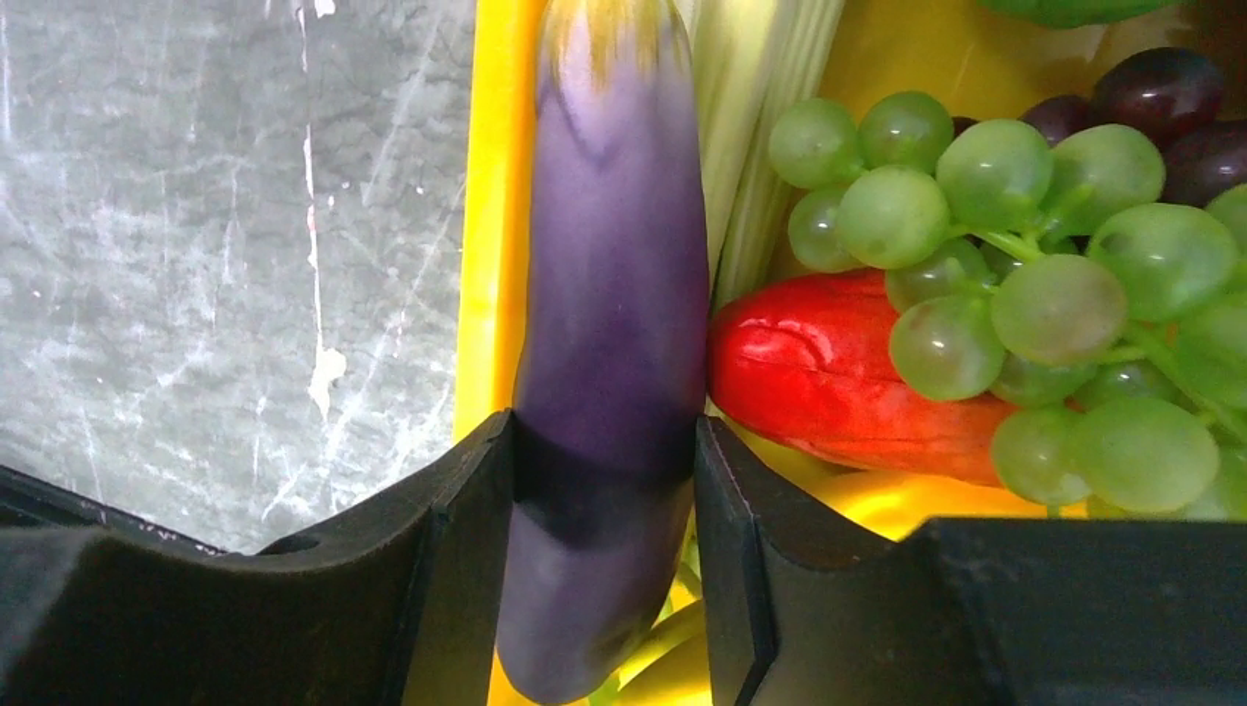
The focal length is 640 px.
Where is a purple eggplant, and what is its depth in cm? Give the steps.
Pixel: (612, 356)
Opposite edges: (523, 346), (705, 358)
Size in the image = √((705 - 523)² + (358 - 346)²) = 182 px
Physical size ≈ 3.9 cm
Distance from the camera = focal length × physical size / size in the image = 640 × 3.9 / 182 = 13.7 cm
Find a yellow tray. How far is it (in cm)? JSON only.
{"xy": [988, 62], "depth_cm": 15.0}
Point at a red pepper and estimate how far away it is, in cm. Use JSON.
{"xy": [808, 386], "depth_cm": 13.8}
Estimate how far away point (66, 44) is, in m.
0.23
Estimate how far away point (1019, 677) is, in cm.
3.1
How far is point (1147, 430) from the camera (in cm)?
9.6
